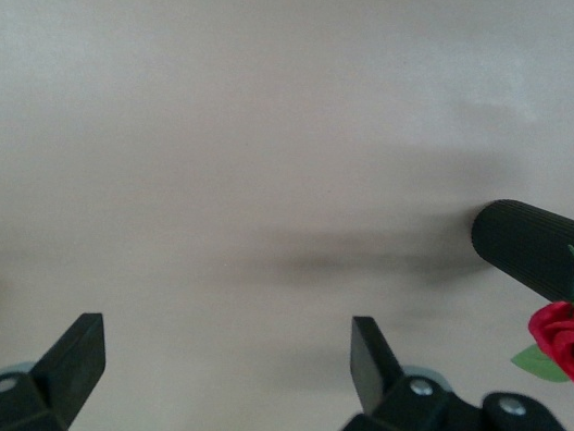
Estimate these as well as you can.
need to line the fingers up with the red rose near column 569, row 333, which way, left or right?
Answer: Right.
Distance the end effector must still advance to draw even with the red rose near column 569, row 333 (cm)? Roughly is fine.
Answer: 8 cm.
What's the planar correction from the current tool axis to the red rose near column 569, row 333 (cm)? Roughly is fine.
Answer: 20 cm to the right; 5 cm down.
